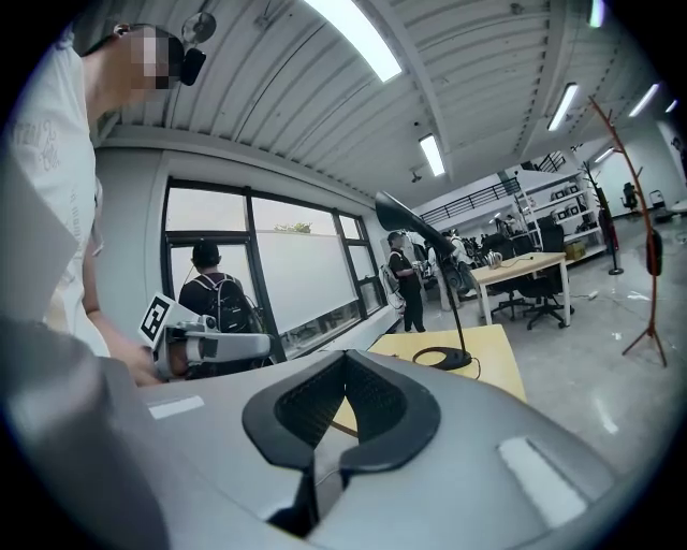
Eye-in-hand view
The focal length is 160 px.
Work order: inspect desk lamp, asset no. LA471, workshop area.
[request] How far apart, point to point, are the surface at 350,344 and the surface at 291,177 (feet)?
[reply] approximately 7.9 feet
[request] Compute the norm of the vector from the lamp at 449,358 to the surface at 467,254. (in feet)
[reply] approximately 10.8 feet
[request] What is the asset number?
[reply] LA471
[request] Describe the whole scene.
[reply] A person in a white shirt stands at the left, holding a grey device with a black-and-white marker, while black gripper jaws fill the lower middle. Behind them, people with backpacks stand near large windows. On the right are wooden tables, black office chairs, a coat stand and shelves under bright ceiling lights.
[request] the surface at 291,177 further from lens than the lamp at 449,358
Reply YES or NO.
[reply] YES
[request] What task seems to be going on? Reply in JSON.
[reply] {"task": "unclear; a person is holding a gripper-like device with a black-and-white marker, with no object being grasped"}
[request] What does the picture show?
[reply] A wide-angle view past black gripper jaws shows a large indoor workspace with people, wooden tables and a black lamp.
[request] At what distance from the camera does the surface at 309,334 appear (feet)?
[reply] approximately 6.7 feet
